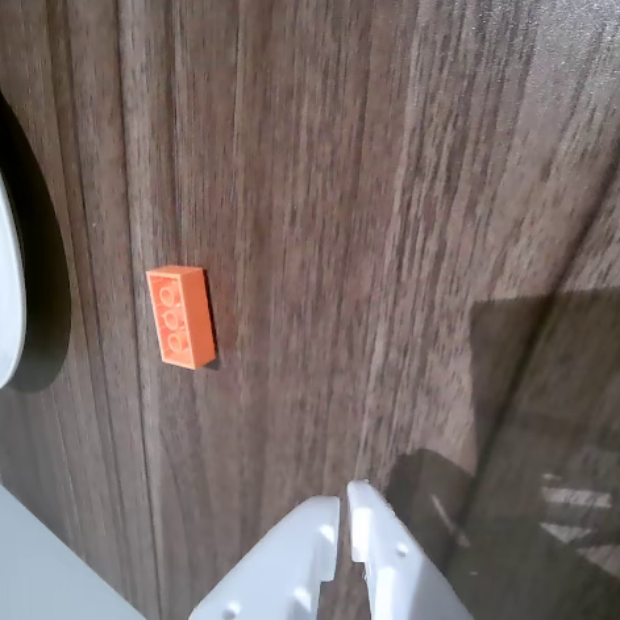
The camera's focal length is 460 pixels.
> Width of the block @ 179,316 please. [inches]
About 0.8 in, judging by the image.
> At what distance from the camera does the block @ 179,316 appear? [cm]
The block @ 179,316 sits about 16.0 cm away.
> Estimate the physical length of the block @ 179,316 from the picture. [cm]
around 3.7 cm
